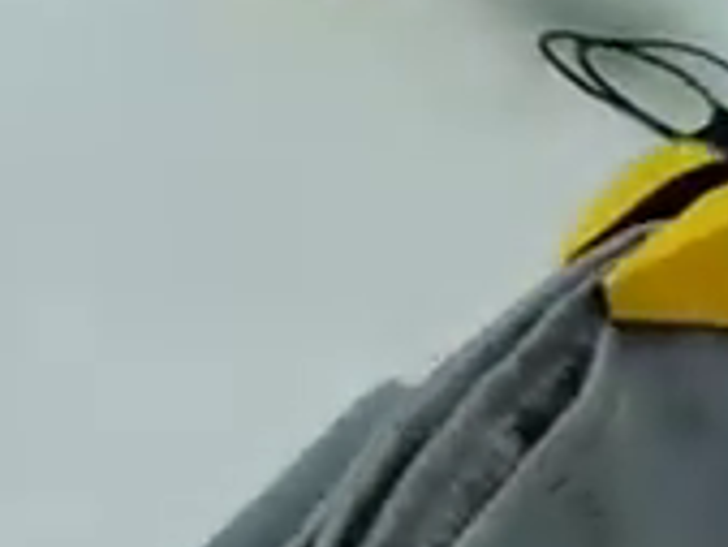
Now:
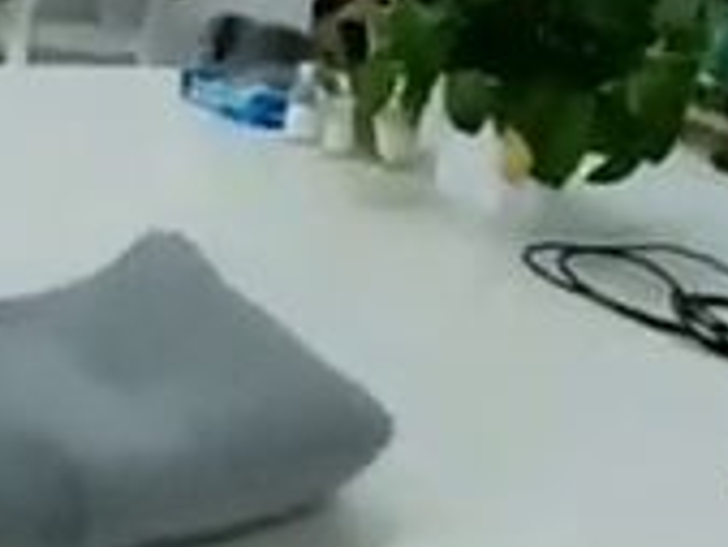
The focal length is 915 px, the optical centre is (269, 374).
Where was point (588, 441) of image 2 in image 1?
hidden
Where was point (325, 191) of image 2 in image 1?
out of view
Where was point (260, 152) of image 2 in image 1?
out of view
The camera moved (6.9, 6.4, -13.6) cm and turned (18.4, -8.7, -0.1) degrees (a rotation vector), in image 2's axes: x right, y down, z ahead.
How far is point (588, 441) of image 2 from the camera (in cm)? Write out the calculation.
In image 1: hidden, so can't triangulate
Depth by eye: about 46.9 cm
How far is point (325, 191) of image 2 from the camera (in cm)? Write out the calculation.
In image 1: out of view, so can't triangulate
Depth by eye: about 80.4 cm
